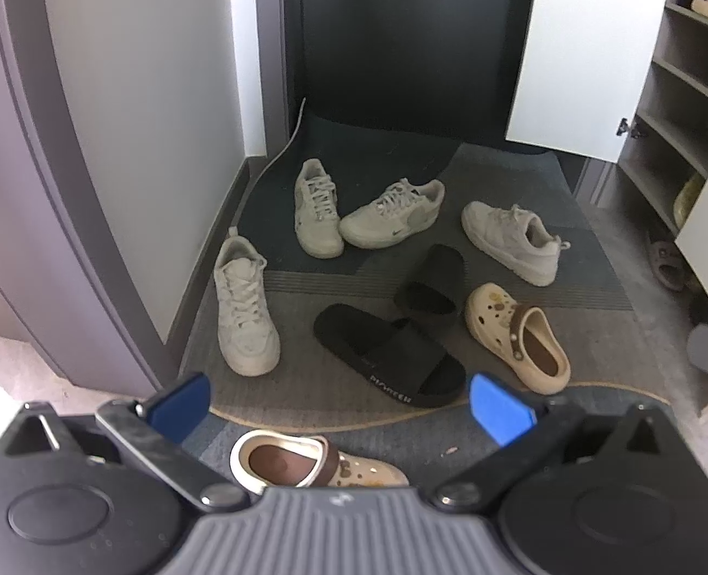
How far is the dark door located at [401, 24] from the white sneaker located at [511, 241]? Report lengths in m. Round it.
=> about 0.69 metres
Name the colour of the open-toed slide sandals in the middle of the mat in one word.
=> Black
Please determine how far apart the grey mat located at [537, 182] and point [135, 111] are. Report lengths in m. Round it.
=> about 1.15 metres
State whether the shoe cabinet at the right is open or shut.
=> The shoe cabinet is open.
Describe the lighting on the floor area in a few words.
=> Soft, fairly dim indoor light
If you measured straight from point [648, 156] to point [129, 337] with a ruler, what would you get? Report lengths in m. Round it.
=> about 1.41 metres
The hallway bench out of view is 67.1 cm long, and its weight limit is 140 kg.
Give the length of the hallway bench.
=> 67.1 cm
